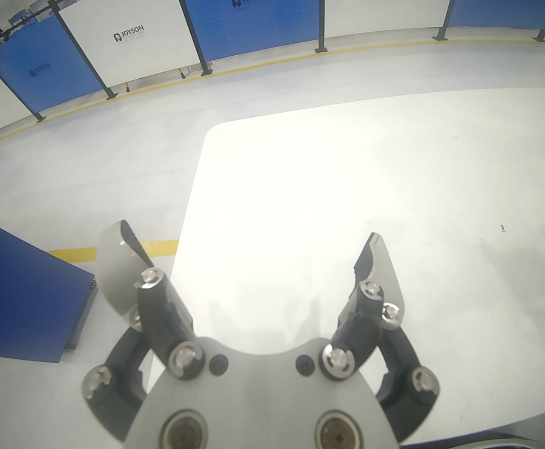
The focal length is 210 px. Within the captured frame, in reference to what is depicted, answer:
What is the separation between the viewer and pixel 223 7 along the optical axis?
219.8 centimetres

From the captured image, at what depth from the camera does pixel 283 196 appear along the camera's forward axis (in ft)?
1.172

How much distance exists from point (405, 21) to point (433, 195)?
3.342m

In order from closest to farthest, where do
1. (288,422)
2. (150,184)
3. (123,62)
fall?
(288,422) → (150,184) → (123,62)

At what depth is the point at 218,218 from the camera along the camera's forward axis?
352 millimetres

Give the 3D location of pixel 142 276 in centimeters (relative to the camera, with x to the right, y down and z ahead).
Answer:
(-5.0, 2.1, 8.2)

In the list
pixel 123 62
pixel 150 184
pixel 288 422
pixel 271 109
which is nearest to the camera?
pixel 288 422

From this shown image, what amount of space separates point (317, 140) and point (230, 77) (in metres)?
2.796

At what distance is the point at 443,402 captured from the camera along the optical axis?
176mm

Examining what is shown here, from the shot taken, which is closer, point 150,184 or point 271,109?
point 150,184

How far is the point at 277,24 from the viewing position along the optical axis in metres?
2.349

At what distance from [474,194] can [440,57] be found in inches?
118.10

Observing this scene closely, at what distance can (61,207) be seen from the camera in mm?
1628

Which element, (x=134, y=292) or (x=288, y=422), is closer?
(x=288, y=422)

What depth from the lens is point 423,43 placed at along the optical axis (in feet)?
7.509

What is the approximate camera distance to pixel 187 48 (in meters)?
2.604

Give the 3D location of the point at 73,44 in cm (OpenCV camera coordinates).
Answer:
(-264.0, -248.5, 246.5)

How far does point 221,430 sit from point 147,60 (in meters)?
3.934

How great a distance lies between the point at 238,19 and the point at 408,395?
3405 mm

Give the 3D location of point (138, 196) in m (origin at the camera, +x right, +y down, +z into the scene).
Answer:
(-0.964, -0.213, 1.525)

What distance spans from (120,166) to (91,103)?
7.761ft

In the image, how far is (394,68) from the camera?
201.8cm

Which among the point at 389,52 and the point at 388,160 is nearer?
the point at 388,160
